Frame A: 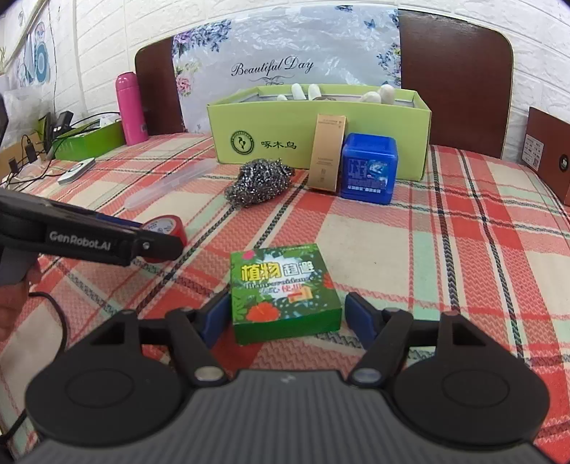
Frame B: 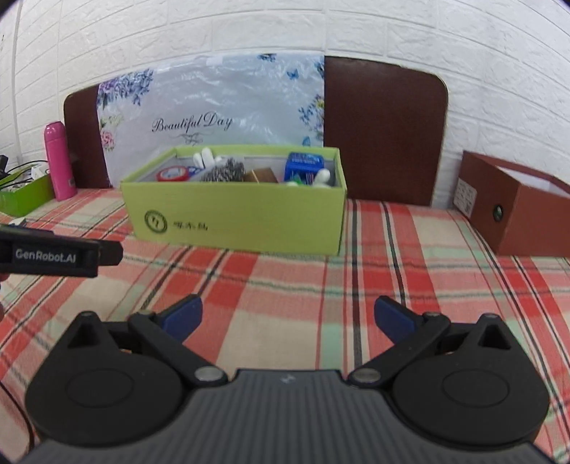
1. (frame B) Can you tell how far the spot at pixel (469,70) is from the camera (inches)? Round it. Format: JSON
{"value_in": 13}
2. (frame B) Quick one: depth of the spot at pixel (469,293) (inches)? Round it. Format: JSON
{"value_in": 10}
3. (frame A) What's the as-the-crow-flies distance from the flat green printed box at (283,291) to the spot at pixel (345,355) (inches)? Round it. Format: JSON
{"value_in": 2}
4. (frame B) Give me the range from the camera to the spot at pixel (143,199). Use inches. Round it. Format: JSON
{"value_in": 12}
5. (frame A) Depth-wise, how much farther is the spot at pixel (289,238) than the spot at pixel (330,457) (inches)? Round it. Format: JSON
{"value_in": 7}
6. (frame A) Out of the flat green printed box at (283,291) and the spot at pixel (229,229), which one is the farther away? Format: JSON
{"value": "spot at pixel (229,229)"}
